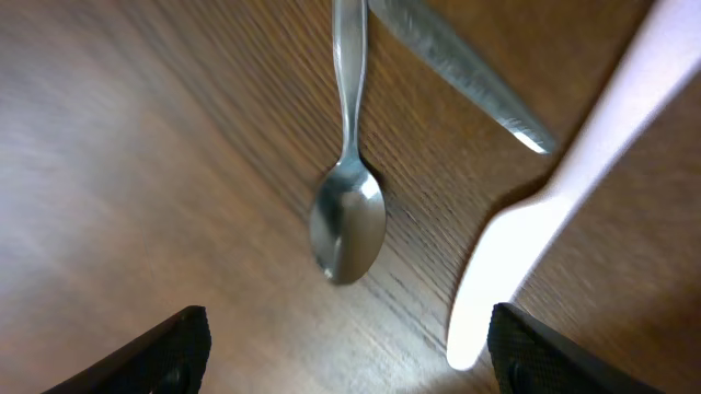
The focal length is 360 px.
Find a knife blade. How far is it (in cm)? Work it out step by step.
Position in the image: (460, 71)
Edge pixels: (452, 85), (478, 56)
Size in pixels = sqrt((478 - 452)^2 + (85 - 56)^2) = 39 px
Real size: about 1.1 cm
Distance from the camera = focal length * real size / size in pixels = 360 * 1.1 / 39 = 10.2 cm
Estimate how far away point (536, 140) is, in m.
0.12
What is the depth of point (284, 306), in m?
0.16
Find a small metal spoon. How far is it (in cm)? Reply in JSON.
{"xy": [349, 219], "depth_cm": 13.1}
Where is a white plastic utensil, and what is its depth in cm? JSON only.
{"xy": [548, 208], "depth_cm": 12.4}
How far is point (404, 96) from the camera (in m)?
0.12
